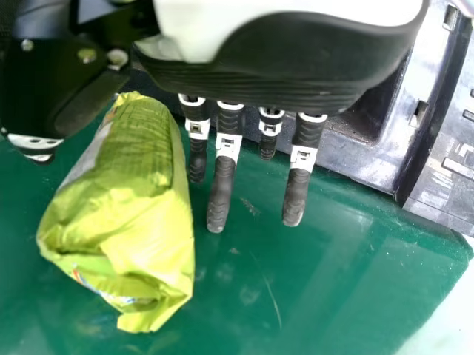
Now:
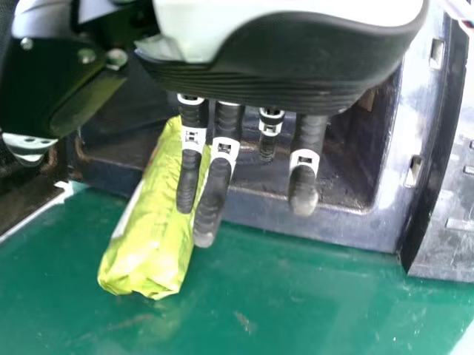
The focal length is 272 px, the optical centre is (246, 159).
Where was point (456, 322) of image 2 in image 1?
[445, 262]
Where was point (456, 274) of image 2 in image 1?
[448, 219]
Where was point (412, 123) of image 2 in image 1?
[422, 71]
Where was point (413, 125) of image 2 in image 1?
[422, 73]
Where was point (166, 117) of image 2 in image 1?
hidden
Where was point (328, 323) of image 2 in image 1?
[325, 226]
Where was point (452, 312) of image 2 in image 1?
[441, 252]
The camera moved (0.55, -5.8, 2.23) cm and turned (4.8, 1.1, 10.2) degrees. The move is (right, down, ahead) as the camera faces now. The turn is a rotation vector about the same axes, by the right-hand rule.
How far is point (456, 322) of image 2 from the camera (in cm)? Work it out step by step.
Match in image 1: (445, 262)
Lens distortion: too large to triangulate
Depth by eye ≈ 13.9 cm
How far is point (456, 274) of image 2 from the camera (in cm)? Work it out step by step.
Match in image 1: (448, 219)
Lens distortion: too large to triangulate
Depth by eye ≈ 17.0 cm
